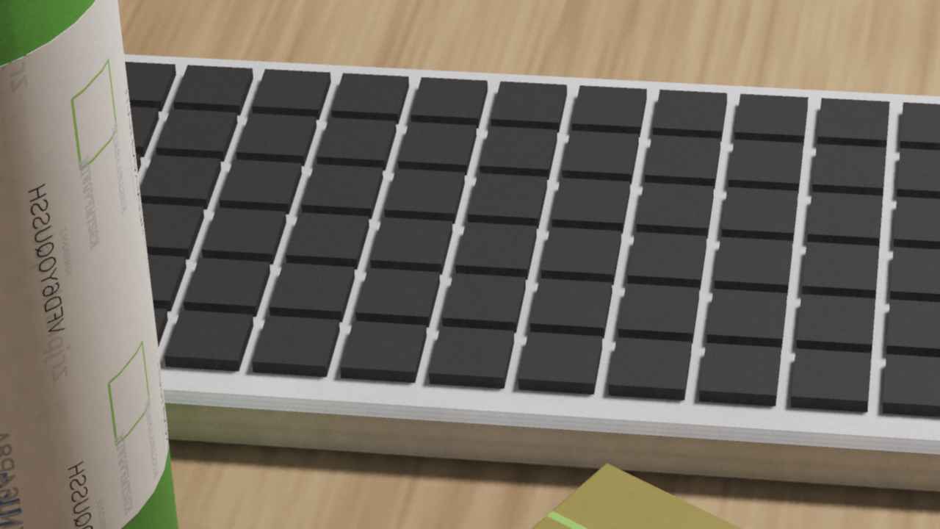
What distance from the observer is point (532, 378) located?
67.8 cm

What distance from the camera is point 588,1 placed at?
2.711 feet

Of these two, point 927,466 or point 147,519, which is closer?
point 147,519

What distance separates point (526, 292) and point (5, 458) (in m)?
0.16

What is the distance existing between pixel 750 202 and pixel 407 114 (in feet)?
0.29

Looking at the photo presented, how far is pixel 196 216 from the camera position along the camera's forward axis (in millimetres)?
728

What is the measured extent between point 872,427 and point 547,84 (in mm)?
142

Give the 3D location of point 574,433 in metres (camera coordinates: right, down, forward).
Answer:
(0.022, 0.035, 0.672)

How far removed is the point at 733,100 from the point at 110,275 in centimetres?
22.7

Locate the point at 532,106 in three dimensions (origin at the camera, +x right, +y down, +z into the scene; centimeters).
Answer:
(1.5, -3.7, 75.9)

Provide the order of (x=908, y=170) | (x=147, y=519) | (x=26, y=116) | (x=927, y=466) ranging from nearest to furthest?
(x=26, y=116)
(x=147, y=519)
(x=927, y=466)
(x=908, y=170)

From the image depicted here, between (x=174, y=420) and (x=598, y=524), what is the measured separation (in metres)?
0.11

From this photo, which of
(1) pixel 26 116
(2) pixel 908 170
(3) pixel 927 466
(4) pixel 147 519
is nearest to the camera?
(1) pixel 26 116

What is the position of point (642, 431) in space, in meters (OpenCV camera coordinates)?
(0.036, 0.035, 0.670)

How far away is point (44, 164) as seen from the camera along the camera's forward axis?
55.3 centimetres

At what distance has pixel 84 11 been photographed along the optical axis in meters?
0.55

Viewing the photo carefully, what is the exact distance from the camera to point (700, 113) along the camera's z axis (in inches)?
29.69

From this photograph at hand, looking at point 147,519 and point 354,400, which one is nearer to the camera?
point 147,519

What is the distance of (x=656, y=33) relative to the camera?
813mm

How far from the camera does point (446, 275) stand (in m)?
0.71

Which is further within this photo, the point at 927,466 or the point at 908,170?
the point at 908,170

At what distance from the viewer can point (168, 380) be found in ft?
2.25

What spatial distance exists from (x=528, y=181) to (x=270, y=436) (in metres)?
0.09
